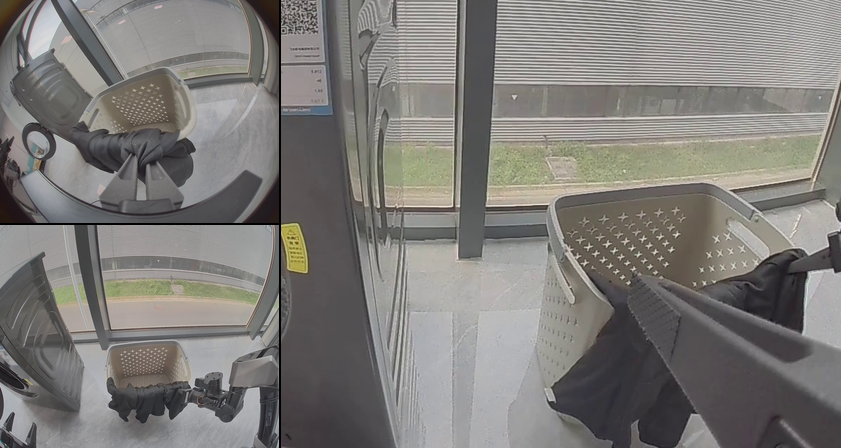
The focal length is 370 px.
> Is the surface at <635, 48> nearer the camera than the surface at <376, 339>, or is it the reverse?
the surface at <376, 339>
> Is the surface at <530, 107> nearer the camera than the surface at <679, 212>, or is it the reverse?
the surface at <679, 212>
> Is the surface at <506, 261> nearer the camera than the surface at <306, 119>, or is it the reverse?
the surface at <306, 119>
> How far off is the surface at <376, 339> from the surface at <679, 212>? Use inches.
23.6 inches
